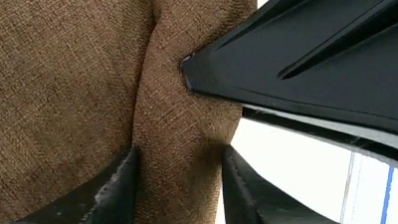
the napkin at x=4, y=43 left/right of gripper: left
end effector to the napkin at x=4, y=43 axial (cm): 0.9
